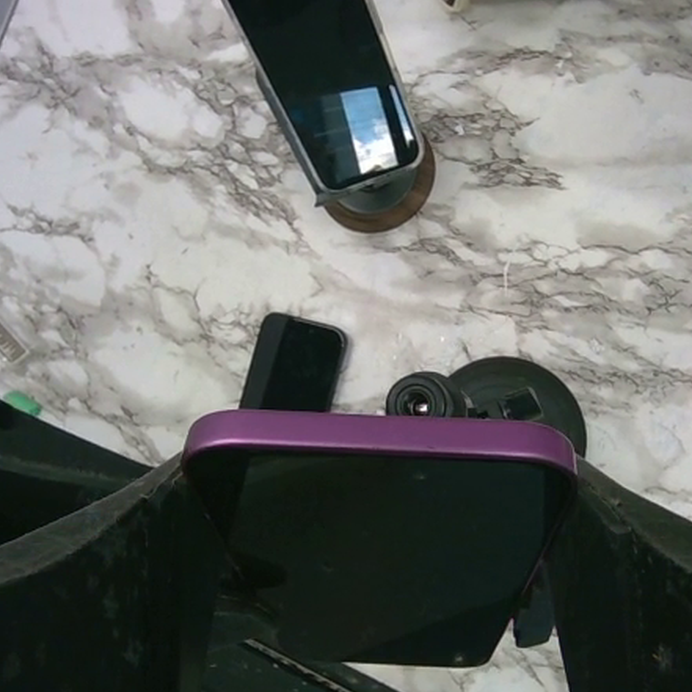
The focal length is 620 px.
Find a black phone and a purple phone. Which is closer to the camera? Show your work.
Black phone: at (298, 352), depth ≈ 46.3 cm
Purple phone: at (389, 537), depth ≈ 12.8 cm
Compare the depths: 12.8 < 46.3
Closer: purple phone
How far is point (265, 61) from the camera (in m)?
0.352
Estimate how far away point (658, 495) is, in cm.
40.5
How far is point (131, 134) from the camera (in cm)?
53.3
